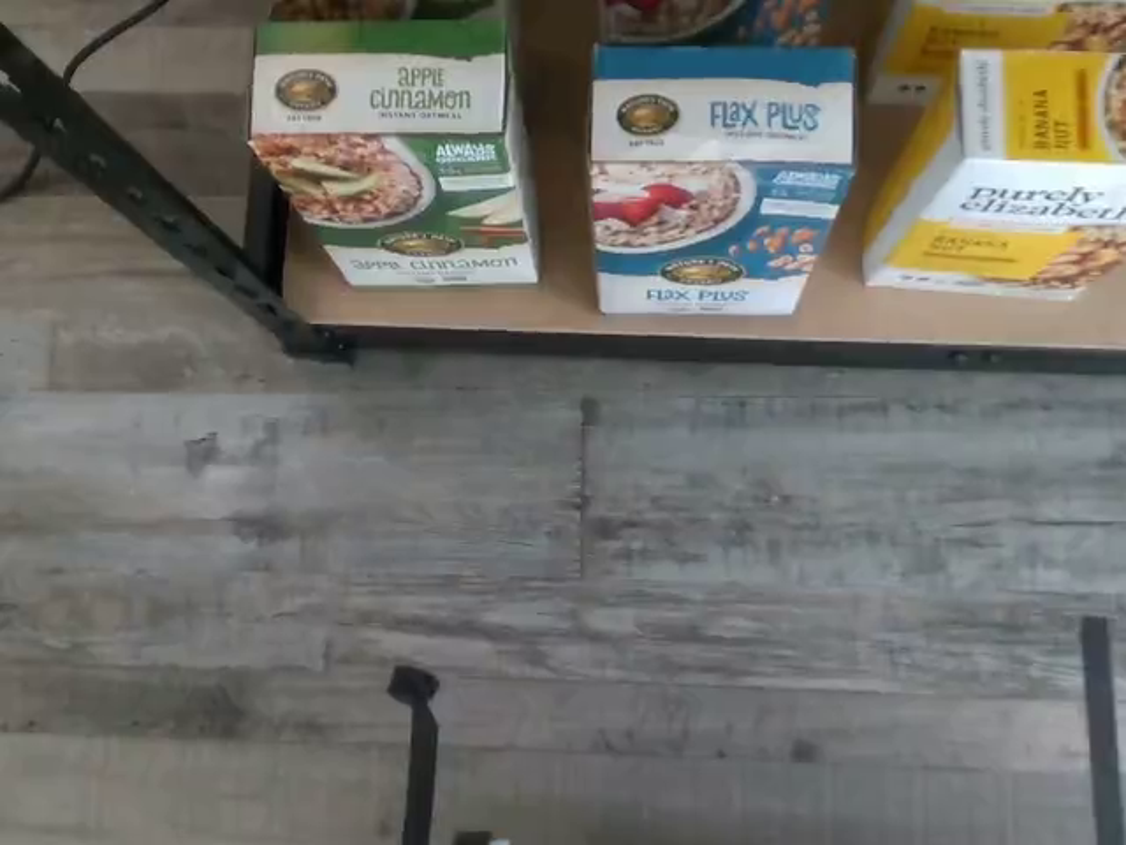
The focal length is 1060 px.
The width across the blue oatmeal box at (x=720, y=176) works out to 121 millimeters.
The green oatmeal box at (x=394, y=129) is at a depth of 507 millimeters.
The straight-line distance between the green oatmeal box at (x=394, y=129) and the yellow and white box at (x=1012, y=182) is 299 millimeters.
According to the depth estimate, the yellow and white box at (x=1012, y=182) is 518 millimeters from the camera.
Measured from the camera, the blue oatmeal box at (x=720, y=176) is 509 millimeters away.
